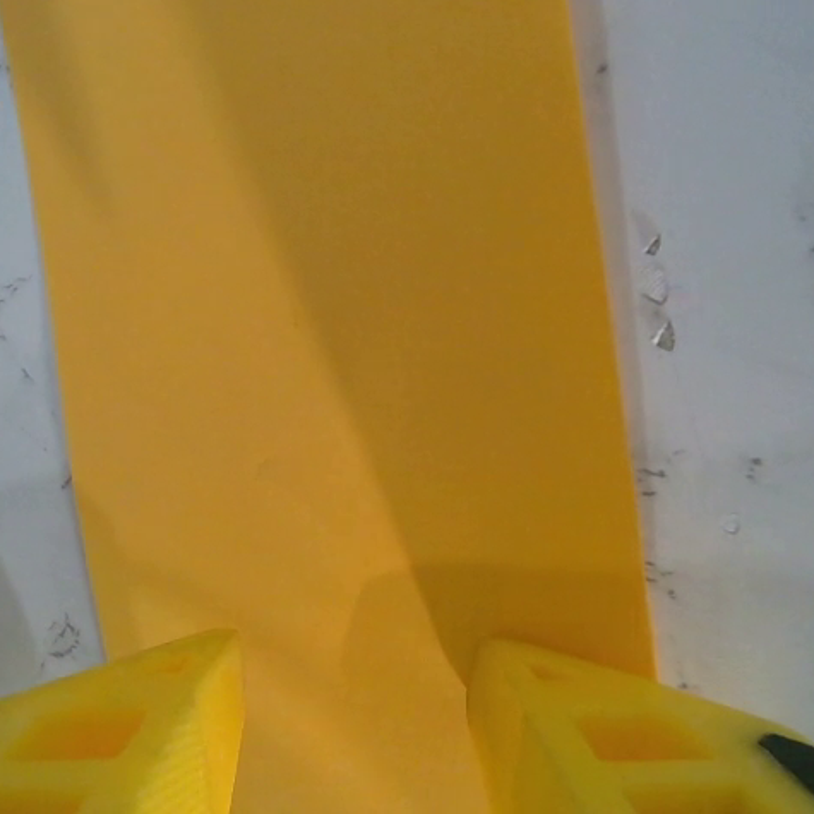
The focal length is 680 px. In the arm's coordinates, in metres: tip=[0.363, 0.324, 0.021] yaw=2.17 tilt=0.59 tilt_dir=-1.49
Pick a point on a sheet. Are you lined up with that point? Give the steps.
Sheet: at (324, 333)
Spot straight below the gripper: (387, 647)
Offset right in the picture ~ -0.010 m
Offset up in the picture ~ 0.046 m
Picture right, in the arm's axes = (cos(yaw), sin(yaw)) = (cos(2.17), sin(2.17)) = (-0.564, 0.826)
Picture up, in the arm's axes = (-sin(yaw), cos(yaw)) = (-0.826, -0.564)
Move = offset right * picture right + offset up * picture up = -0.010 * (-0.564, 0.826) + 0.046 * (-0.826, -0.564) = (-0.032, -0.034) m
New position = tip + move = (0.363, 0.324) + (-0.032, -0.034) = (0.331, 0.290) m
Distance to move = sqrt((-0.032)**2 + (-0.034)**2) = 0.047 m
Lined up (within 0.02 m)? 0.047 >= 0.02, so no
